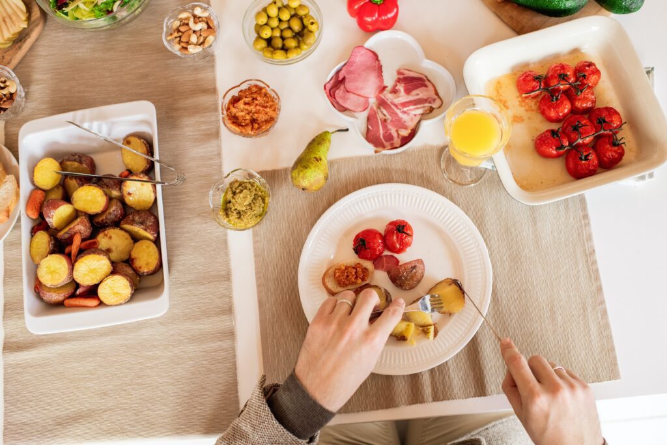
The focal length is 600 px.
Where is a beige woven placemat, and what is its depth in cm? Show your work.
Pixel: (520, 291)
Edges: (256, 251), (606, 307)
Apparent span = √((606 - 256)² + (307 - 251)²) = 354 px
True span ≈ 46.9 cm
Depth = focal length × true span / apparent span = 600 × 46.9 / 354 = 79.5 cm
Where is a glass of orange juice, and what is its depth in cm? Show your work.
Pixel: (473, 137)
Edges: (454, 184), (490, 98)
Apparent span = √((490 - 454)² + (184 - 98)²) = 93 px
True span ≈ 12.1 cm
Depth = focal length × true span / apparent span = 600 × 12.1 / 93 = 78.1 cm
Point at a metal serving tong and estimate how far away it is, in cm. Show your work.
Pixel: (110, 141)
Edges: (67, 122), (185, 179)
Apparent span = √((185 - 67)² + (179 - 122)²) = 131 px
True span ≈ 18.1 cm
Depth = focal length × true span / apparent span = 600 × 18.1 / 131 = 82.9 cm
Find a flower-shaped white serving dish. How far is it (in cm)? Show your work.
Pixel: (391, 61)
Edges: (383, 154), (413, 37)
Apparent span = √((413 - 383)² + (154 - 37)²) = 121 px
True span ≈ 16.6 cm
Depth = focal length × true span / apparent span = 600 × 16.6 / 121 = 82.3 cm
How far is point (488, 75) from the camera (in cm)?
81.2
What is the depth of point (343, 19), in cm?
85.4
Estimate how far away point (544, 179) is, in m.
0.793
